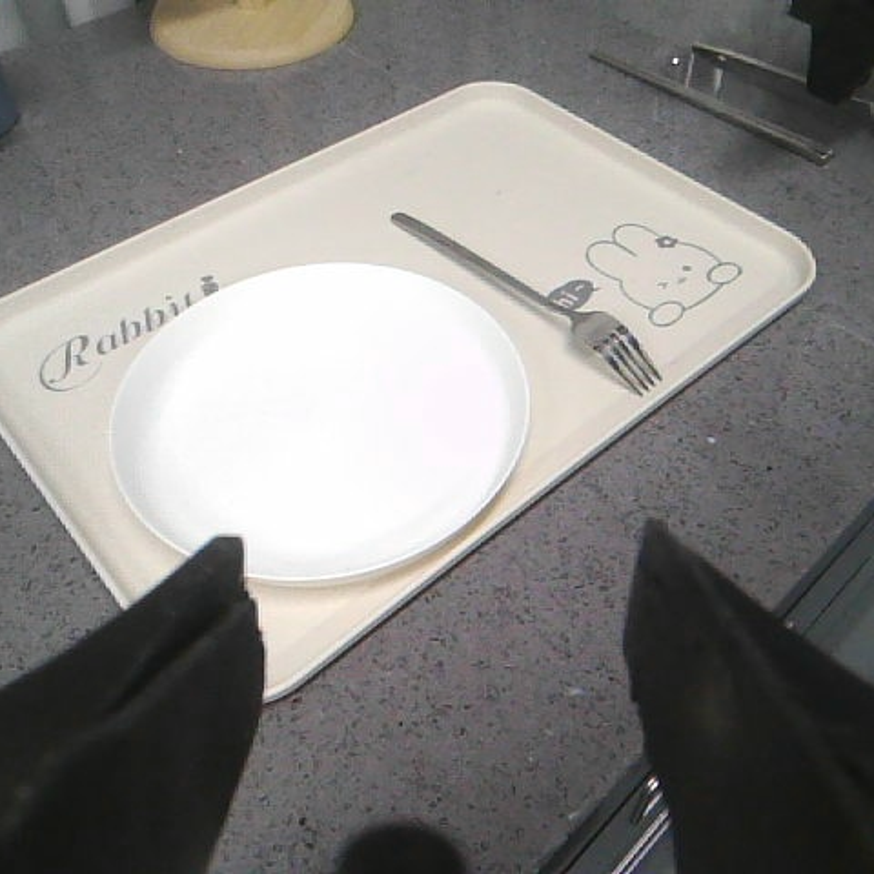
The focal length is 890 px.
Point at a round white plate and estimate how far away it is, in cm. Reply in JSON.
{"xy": [328, 414], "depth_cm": 41.1}
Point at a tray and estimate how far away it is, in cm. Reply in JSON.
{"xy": [490, 162], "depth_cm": 54.7}
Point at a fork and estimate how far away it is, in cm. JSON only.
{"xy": [599, 332], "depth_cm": 42.5}
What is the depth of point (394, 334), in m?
0.442
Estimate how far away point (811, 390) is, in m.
0.419
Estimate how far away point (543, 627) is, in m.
0.343
